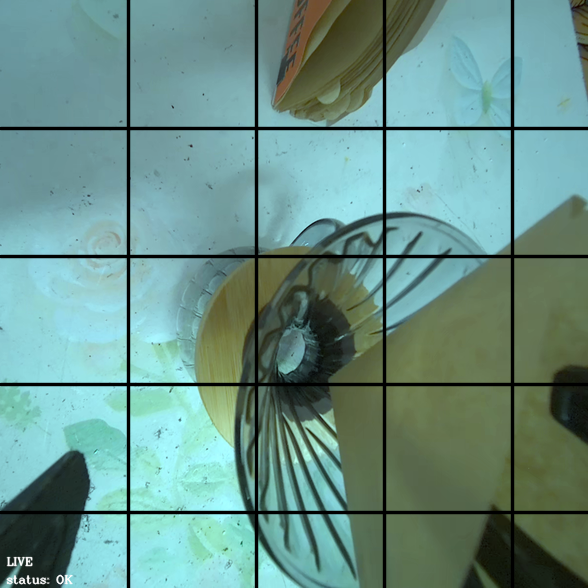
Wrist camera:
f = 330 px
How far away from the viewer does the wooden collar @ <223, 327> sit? approximately 149 millimeters
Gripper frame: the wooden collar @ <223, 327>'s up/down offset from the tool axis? 4 millimeters up
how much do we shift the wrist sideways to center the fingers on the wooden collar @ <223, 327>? 10 millimeters left
